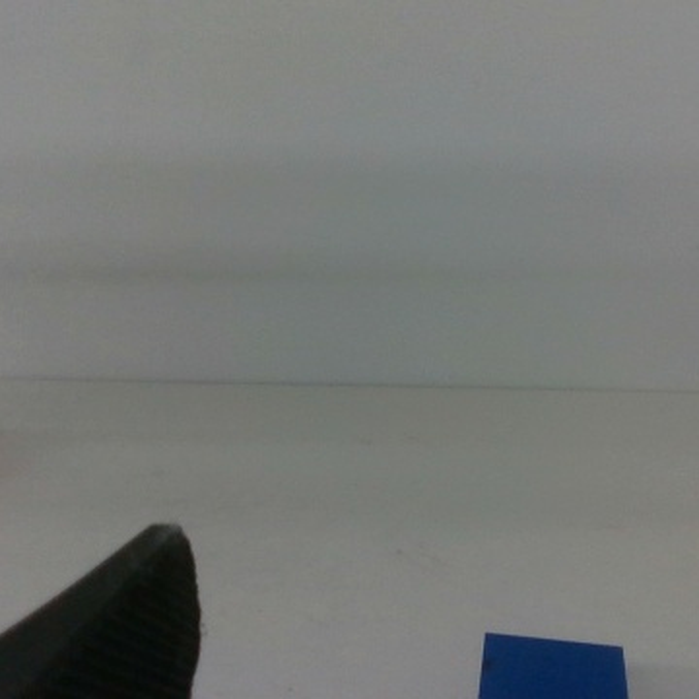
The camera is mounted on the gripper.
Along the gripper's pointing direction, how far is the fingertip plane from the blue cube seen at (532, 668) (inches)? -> 6.6 in
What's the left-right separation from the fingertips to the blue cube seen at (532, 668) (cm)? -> 3.7 cm right
